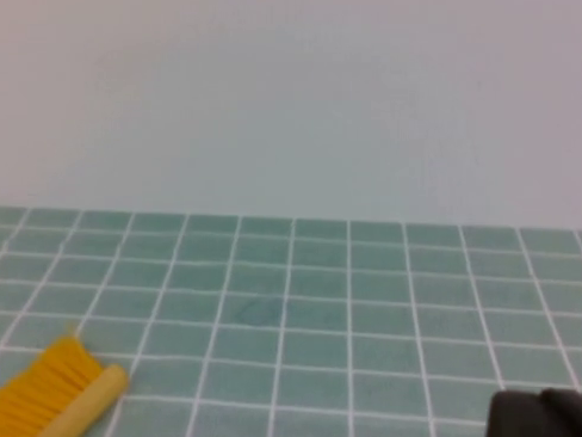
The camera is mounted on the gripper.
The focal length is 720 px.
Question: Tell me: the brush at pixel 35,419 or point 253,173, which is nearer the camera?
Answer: Closer: the brush at pixel 35,419

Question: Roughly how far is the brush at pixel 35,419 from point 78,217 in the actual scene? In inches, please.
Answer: They're about 9.5 in apart.

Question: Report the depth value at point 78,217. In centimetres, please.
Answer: 61.7 cm, roughly.

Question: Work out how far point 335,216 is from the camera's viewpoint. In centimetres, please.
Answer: It's 62.7 cm away.

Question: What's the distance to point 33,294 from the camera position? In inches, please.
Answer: Around 20.7 in.

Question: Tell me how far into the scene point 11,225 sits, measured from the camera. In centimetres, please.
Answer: Maybe 60.4 cm.

